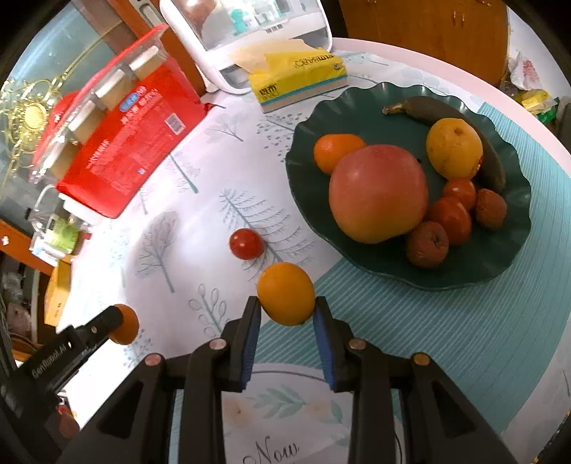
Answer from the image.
| measured distance the surface at (306, 80) to the surface at (353, 75) | 94 millimeters |
| the surface at (170, 218) → the surface at (429, 211) length | 281 millimeters |
| viewer distance to the surface at (266, 371) | 148 millimeters |
| the surface at (125, 193) range from camera | 302 millimeters |
